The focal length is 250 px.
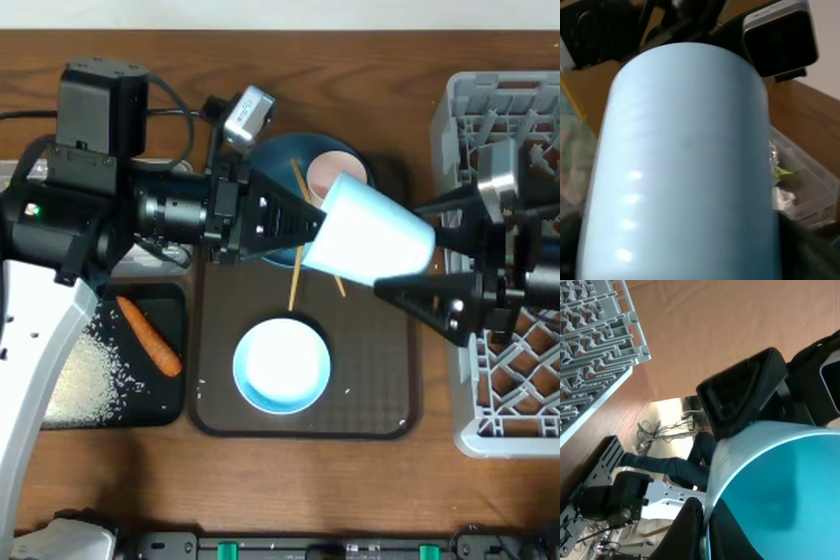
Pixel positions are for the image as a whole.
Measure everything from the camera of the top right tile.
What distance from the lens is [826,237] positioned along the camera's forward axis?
48.3 centimetres

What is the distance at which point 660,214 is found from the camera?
0.07m

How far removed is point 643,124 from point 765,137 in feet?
0.15

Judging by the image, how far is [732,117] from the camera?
3.32 inches

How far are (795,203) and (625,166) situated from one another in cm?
54.5

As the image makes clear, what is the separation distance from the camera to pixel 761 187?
0.08 m

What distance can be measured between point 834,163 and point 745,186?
62.8cm

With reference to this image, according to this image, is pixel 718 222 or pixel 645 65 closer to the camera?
pixel 718 222

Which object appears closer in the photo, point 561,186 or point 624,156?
point 624,156

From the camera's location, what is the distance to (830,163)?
0.63m

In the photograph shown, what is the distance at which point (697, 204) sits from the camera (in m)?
0.07

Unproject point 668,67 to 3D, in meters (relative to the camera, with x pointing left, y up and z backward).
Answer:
(0.011, 0.025, -0.087)

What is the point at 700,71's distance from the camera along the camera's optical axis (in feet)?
0.28

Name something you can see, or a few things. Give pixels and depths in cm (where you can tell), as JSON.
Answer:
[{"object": "light-blue cup", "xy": [680, 156], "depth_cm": 7.2}, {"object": "clear tub", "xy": [809, 183]}]

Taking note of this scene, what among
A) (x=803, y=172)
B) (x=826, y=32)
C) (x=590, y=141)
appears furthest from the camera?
(x=590, y=141)

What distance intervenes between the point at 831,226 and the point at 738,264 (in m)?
0.50

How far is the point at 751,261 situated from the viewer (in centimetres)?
6.8

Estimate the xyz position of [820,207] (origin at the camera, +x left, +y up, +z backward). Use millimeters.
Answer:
(-206, -117, -461)
